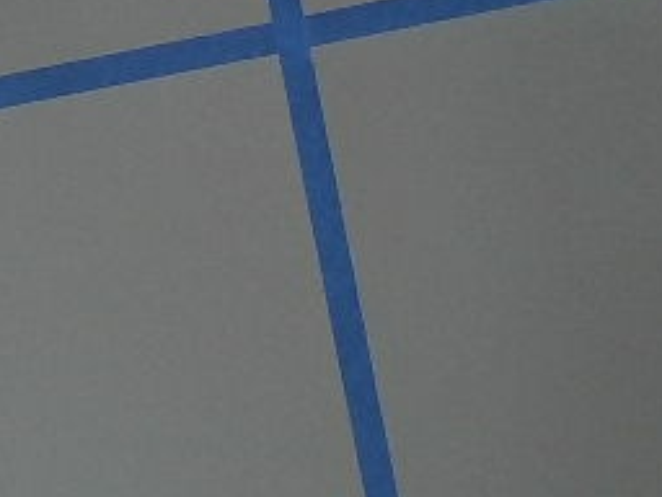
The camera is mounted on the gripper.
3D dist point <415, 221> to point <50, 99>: 4.7 in
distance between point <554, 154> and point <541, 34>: 1.4 in
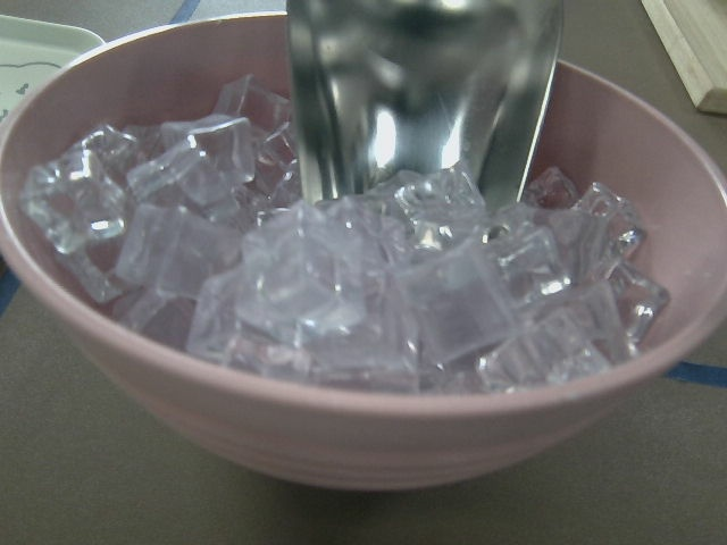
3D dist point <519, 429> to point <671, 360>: 1.4 in
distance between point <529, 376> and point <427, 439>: 1.6 in
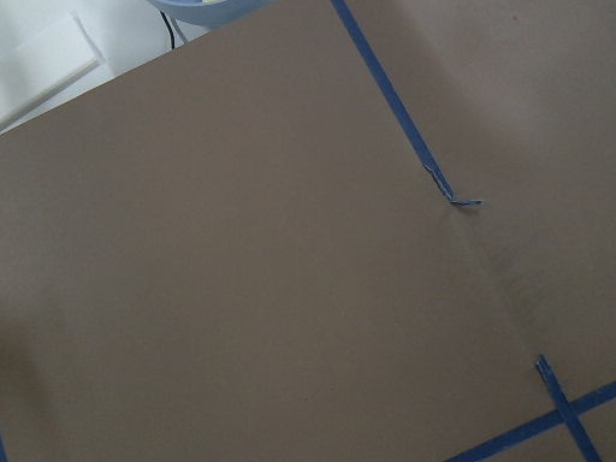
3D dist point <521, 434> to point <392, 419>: 3.5 in
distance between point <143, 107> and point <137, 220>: 4.0 in
